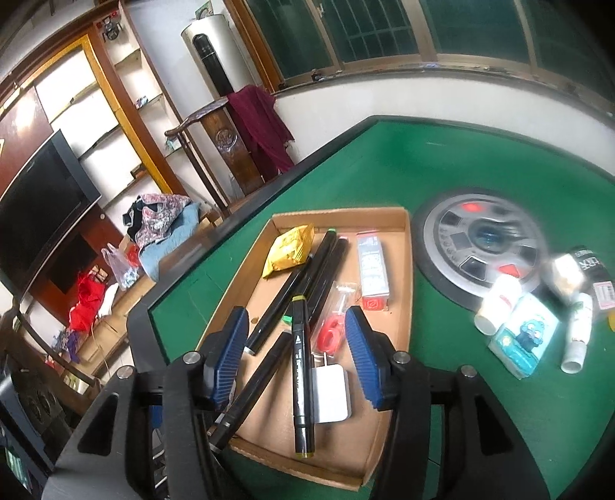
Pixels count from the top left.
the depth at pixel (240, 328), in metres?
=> ~0.100 m.
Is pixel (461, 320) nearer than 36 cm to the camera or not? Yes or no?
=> Yes.
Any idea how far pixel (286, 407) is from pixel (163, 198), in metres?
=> ~1.549 m.
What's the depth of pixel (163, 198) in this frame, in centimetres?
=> ~136.4 cm.
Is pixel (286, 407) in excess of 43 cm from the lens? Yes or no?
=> No.
